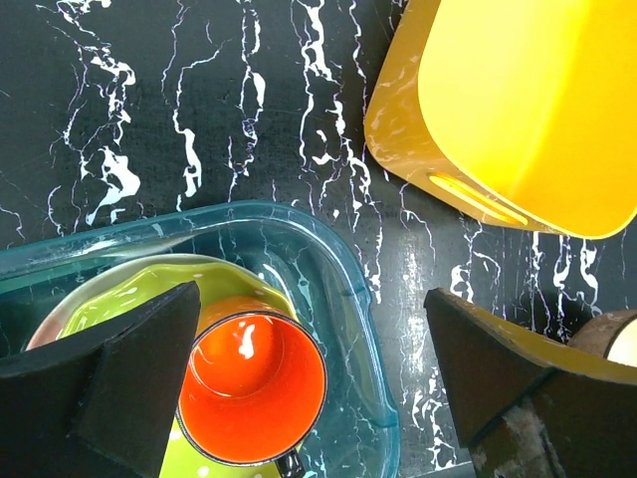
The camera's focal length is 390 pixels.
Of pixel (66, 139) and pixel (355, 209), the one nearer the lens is pixel (66, 139).
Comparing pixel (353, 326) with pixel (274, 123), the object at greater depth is pixel (274, 123).
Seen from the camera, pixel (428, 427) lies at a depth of 38 centimeters.
